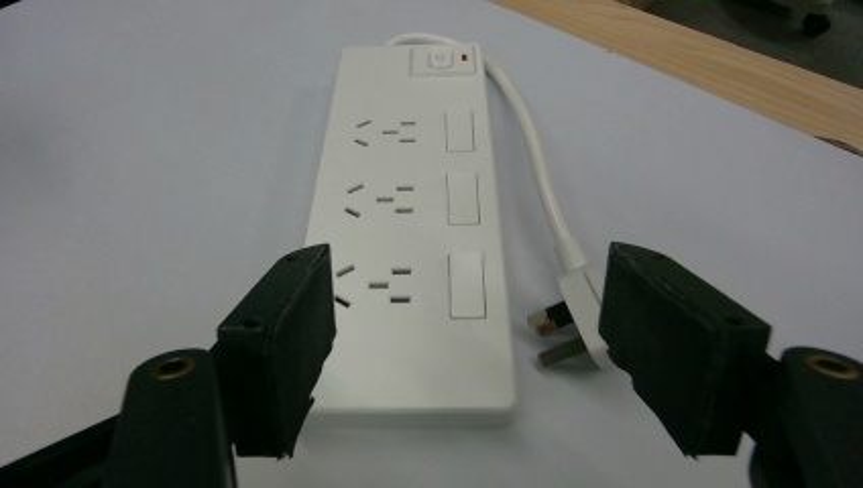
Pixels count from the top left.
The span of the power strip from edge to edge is 0.083 meters.
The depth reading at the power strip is 0.197 meters.
